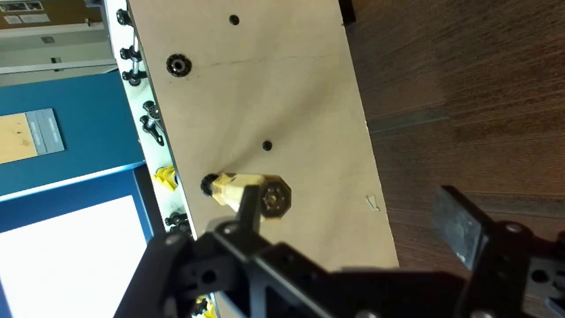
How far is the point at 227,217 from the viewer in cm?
40.6

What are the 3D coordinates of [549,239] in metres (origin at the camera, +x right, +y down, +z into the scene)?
(0.642, 0.193, 0.788)

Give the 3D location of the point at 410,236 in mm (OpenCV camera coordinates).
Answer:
(467, 286, 1205)

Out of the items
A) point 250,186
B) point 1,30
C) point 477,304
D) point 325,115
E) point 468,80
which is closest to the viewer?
point 477,304

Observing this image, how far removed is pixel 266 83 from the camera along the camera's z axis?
431 mm

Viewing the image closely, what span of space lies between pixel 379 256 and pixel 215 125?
323 mm

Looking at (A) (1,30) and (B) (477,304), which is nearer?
(B) (477,304)

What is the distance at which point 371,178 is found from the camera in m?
0.502

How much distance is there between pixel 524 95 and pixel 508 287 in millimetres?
870

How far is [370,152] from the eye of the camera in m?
0.501

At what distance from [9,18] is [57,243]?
2511 mm

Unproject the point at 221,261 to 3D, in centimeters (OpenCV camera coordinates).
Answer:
(-2.2, 3.5, 11.2)

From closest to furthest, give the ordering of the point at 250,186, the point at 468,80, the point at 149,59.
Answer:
the point at 250,186, the point at 149,59, the point at 468,80

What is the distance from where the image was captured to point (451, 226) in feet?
0.464

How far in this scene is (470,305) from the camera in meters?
0.072

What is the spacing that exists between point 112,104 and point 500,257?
2.102m

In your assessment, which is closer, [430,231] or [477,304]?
[477,304]

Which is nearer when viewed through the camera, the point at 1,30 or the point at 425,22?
the point at 425,22

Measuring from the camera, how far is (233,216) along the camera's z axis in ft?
1.349

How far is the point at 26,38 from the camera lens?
336.9 centimetres

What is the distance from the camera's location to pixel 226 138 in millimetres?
406

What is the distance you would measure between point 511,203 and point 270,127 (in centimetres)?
75.4

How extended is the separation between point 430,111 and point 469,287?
1.016m
